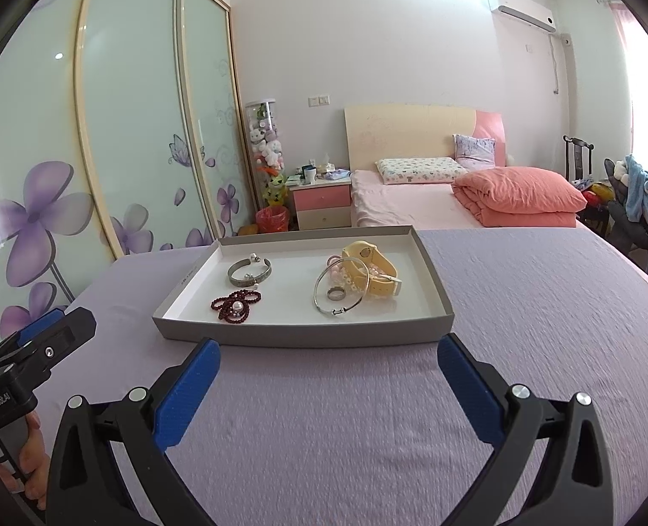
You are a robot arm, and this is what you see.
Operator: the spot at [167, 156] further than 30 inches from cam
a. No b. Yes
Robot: b. Yes
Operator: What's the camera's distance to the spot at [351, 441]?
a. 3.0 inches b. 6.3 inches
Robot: b. 6.3 inches
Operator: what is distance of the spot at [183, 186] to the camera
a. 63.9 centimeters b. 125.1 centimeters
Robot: b. 125.1 centimeters
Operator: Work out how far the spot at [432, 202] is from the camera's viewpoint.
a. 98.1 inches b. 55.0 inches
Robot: b. 55.0 inches
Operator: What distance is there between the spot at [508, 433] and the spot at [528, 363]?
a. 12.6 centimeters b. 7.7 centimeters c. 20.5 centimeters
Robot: c. 20.5 centimeters
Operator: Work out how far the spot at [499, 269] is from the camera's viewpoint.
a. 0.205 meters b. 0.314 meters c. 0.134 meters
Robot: b. 0.314 meters
